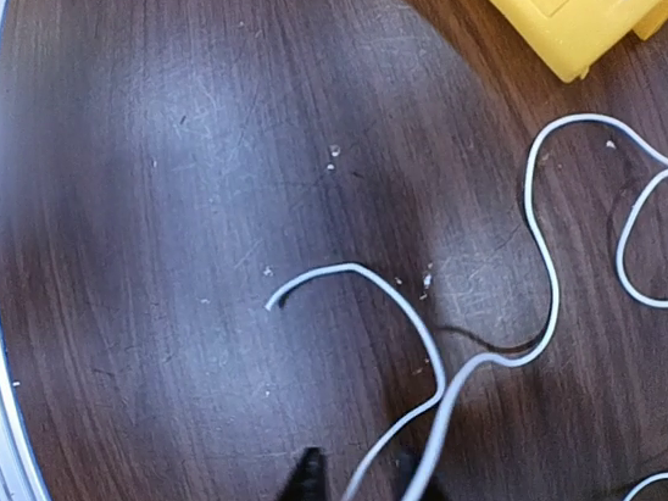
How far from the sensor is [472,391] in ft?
0.380

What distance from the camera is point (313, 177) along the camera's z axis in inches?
5.07

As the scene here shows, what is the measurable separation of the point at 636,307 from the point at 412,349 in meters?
0.074

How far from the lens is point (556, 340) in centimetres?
11.1

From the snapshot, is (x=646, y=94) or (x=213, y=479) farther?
(x=213, y=479)

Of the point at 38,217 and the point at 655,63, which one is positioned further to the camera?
the point at 38,217

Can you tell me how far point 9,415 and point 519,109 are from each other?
0.267 metres

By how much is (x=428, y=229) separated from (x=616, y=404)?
0.280 feet

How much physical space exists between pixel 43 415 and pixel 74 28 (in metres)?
0.188

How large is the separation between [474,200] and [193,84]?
0.354 ft

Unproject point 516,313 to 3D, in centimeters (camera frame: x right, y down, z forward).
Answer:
(5.4, 1.9, 11.4)

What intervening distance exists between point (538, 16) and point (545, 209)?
0.057 meters

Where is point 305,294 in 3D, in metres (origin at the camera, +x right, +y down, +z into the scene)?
(-0.009, 0.014, 0.128)

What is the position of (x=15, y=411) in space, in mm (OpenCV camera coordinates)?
(-164, 82, 158)

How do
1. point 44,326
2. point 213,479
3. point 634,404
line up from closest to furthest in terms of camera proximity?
1. point 634,404
2. point 213,479
3. point 44,326

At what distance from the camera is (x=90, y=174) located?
14.9cm

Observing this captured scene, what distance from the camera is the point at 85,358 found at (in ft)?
0.480

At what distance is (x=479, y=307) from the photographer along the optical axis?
0.117 m

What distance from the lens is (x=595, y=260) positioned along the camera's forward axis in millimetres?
109

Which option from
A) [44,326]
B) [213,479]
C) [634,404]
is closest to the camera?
[634,404]

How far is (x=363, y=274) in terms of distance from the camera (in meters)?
0.124

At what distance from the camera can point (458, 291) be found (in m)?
0.118
